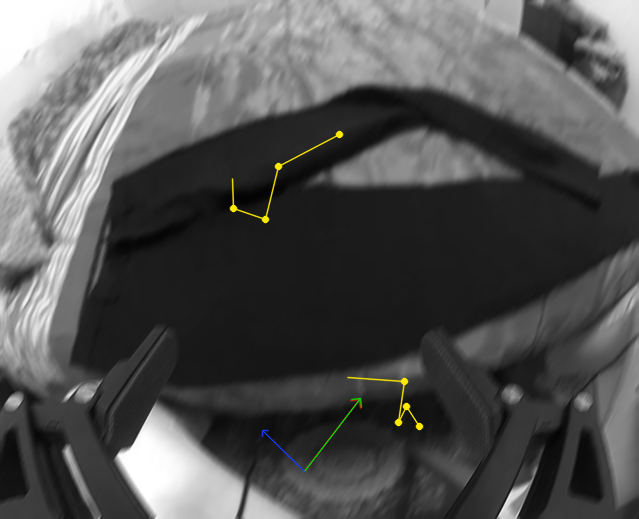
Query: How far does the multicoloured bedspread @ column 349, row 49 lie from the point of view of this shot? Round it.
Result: about 57 centimetres
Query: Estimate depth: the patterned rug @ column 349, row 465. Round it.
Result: about 56 centimetres
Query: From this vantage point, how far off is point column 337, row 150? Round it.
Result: about 38 centimetres
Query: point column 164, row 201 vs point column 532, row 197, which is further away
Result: point column 164, row 201
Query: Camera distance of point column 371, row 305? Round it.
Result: about 27 centimetres
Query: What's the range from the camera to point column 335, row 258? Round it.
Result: about 30 centimetres
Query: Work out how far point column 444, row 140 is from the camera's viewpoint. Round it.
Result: about 38 centimetres
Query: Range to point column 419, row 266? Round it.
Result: about 28 centimetres
